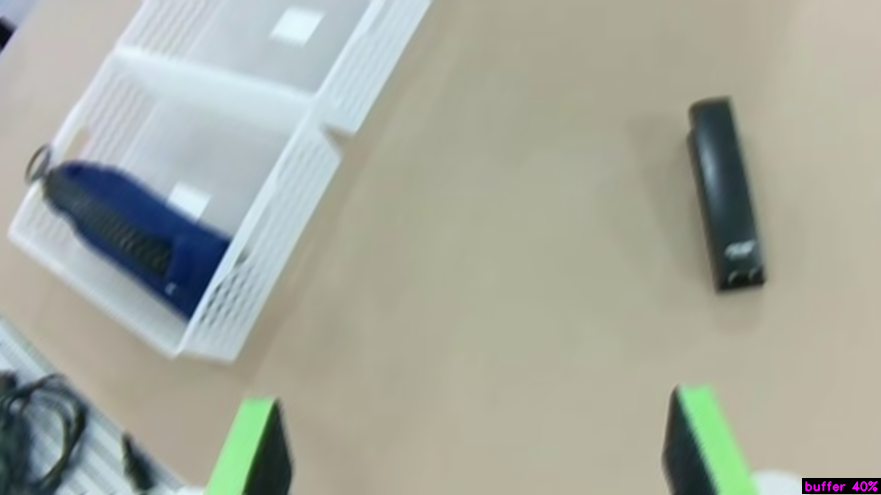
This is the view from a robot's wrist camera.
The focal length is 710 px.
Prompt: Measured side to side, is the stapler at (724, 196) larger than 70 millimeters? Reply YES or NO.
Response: NO

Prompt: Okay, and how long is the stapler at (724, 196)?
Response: 121 millimeters

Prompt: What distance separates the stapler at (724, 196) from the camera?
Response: 421 millimeters

